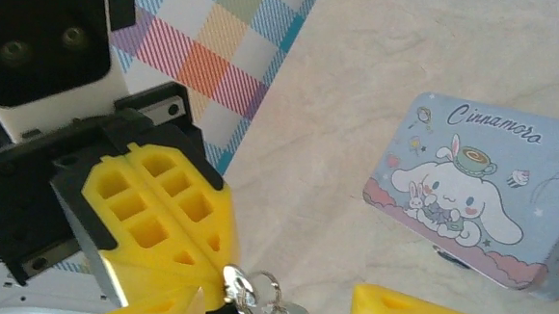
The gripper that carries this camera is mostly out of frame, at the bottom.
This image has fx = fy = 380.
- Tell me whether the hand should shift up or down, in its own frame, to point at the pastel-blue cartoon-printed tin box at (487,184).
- down
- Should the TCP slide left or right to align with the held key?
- left
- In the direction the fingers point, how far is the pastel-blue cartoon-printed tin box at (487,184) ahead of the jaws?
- roughly 19.9 centimeters
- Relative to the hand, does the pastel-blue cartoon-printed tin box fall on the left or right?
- right
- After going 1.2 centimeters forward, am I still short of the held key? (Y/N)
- Y
